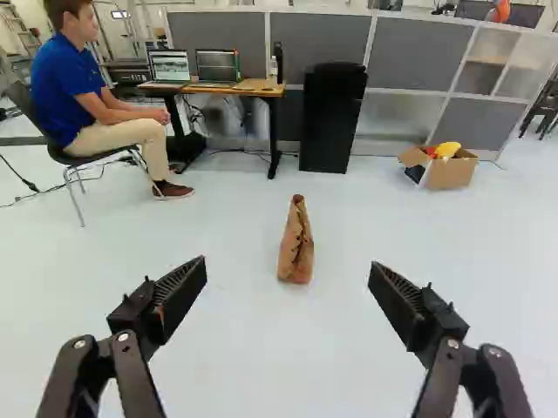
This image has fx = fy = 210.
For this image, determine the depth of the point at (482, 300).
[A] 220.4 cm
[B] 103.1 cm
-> [B] 103.1 cm
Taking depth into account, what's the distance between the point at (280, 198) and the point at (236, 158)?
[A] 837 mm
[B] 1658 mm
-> [A] 837 mm
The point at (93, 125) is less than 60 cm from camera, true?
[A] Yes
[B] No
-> [B] No
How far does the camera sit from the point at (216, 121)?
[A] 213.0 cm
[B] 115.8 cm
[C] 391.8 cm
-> [A] 213.0 cm
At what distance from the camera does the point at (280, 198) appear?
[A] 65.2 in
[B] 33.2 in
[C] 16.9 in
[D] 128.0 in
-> [A] 65.2 in
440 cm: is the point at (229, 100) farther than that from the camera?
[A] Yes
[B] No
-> [B] No
